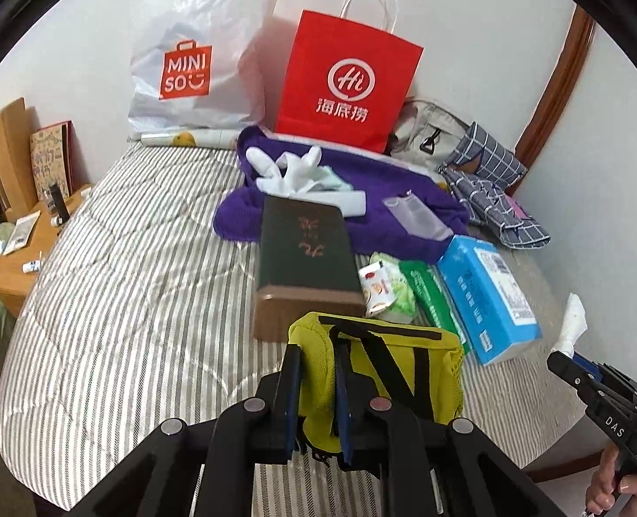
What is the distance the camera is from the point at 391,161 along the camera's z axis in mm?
472

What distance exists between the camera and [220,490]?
37mm

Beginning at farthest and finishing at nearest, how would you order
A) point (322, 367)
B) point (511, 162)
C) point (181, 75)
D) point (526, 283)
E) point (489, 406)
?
point (511, 162) → point (526, 283) → point (181, 75) → point (489, 406) → point (322, 367)

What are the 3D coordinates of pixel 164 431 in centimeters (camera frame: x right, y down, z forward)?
(-4.3, 4.7, 5.4)

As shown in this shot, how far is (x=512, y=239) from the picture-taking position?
18.15 inches

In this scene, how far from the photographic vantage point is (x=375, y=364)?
0.370 ft

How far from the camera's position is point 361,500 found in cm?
13.8

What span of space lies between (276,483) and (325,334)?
130mm

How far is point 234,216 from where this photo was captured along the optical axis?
0.269 metres

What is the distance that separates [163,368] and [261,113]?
46.3cm

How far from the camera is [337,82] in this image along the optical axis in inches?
16.23

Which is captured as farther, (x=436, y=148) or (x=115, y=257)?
(x=436, y=148)

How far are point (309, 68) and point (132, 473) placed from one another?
52.7cm

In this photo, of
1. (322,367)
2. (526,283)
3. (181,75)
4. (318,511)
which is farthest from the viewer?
(526,283)

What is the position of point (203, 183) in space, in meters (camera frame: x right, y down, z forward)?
(-0.161, -0.109, 0.346)

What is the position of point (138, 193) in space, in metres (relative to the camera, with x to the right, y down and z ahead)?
(-0.245, -0.096, 0.303)

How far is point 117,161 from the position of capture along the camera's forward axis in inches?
13.44

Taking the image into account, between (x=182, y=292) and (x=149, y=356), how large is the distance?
2.74 inches

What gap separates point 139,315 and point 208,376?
8.5 centimetres

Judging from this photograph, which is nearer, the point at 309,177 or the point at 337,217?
the point at 337,217

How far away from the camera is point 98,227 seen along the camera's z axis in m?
0.250

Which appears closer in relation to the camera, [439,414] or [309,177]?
[439,414]

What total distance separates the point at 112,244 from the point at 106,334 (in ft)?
0.385
